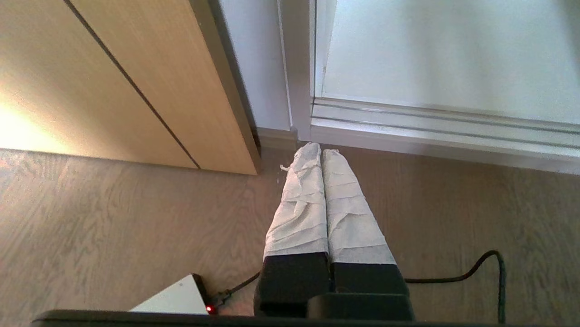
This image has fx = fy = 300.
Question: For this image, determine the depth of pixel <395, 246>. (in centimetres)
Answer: Approximately 68.0 centimetres

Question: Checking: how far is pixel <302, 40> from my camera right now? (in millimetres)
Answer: Approximately 503 millimetres

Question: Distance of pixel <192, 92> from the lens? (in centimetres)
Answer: Approximately 46.8 centimetres

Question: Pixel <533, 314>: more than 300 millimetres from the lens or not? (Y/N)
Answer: Y

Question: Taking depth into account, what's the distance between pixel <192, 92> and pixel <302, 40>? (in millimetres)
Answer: Approximately 204 millimetres

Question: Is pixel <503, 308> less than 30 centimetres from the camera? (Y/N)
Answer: N

